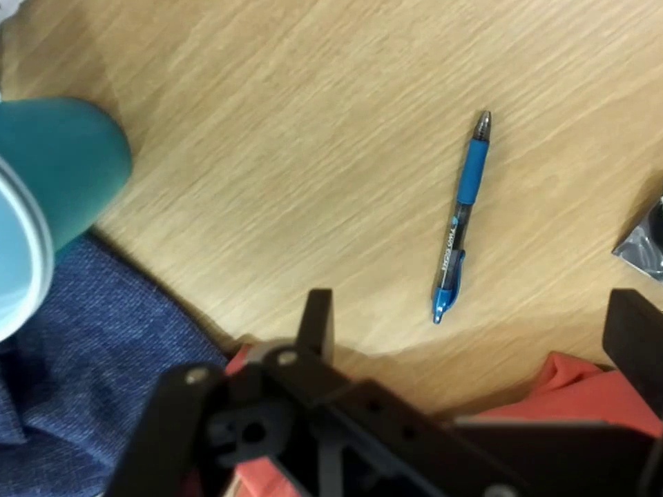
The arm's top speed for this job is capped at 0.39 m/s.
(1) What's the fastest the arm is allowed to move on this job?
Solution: 0.39 m/s
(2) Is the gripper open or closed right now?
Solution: Open
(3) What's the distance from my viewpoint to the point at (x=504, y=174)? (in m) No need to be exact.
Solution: 0.29
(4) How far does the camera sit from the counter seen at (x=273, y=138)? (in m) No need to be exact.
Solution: 0.29
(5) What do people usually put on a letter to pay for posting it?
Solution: A postage stamp
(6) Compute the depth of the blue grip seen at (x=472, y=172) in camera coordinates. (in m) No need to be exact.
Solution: 0.28
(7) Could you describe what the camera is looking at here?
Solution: The camera looks down at a light wood-grain surface with a blue pen lying on it. A teal cup with a pale rim and some dark blue fabric are on the left, with reddish-orange cloth along the bottom and a small dark, shiny item at the right edge. Black gripper parts cover much of the bottom of the view.
